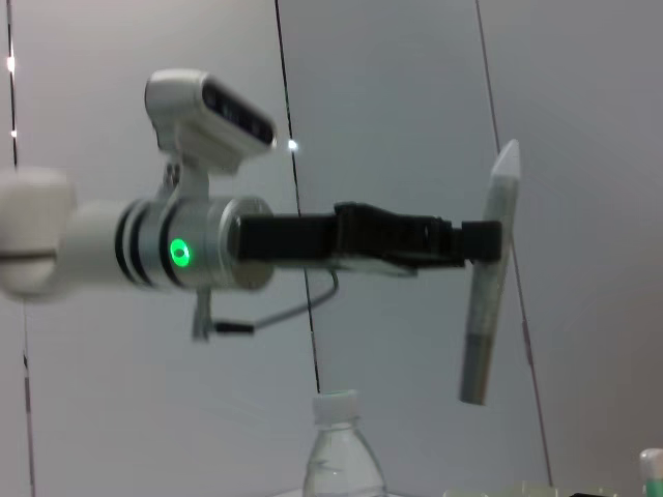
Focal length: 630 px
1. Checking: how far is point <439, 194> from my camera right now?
about 77.7 centimeters
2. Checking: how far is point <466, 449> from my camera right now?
about 75.1 centimeters
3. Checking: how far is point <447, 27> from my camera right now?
about 76.8 centimeters
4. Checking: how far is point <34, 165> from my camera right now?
about 82.3 centimeters
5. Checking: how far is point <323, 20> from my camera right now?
about 96.5 centimeters
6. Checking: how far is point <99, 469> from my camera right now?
about 80.9 centimeters
